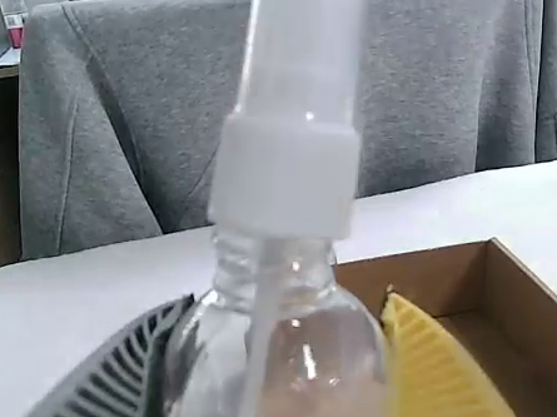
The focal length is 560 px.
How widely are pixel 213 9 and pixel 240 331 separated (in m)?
0.414

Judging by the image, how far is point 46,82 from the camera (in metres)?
0.489

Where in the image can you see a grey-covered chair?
[233,109]

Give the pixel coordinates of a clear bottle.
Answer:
[270,385]

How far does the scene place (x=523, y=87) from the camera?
1.853ft

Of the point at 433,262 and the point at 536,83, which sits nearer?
the point at 433,262

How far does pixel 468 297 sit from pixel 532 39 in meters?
0.304

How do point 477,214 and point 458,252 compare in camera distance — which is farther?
point 477,214

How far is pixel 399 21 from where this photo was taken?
509 millimetres

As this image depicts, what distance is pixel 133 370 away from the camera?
0.125 metres

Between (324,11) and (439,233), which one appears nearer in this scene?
(324,11)

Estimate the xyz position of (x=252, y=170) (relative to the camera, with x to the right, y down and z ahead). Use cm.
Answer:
(-0.5, -0.8, 11.3)

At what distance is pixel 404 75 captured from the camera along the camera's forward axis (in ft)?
1.736

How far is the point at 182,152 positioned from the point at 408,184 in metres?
0.231

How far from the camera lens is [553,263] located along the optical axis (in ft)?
1.344

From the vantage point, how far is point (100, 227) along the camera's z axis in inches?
21.10

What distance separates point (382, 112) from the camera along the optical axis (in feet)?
1.779

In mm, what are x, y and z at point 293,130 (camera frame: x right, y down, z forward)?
(3, -15, 111)

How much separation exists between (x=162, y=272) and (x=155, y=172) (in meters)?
0.123
